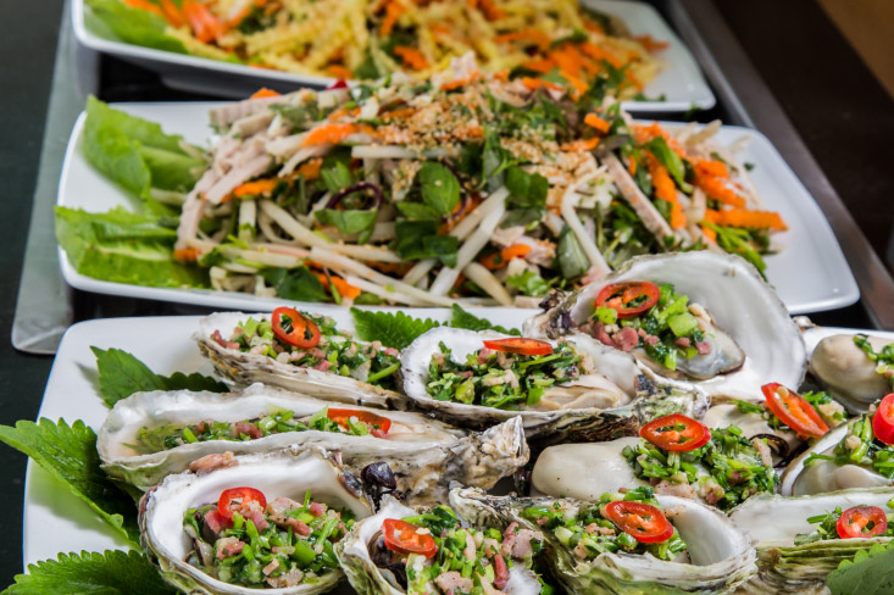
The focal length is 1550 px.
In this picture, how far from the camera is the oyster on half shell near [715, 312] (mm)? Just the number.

600

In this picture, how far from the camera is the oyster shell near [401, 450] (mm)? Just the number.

497

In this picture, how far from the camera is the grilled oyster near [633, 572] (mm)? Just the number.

446

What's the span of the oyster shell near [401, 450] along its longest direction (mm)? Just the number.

137

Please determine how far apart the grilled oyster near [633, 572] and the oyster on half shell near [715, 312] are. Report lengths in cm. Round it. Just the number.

18

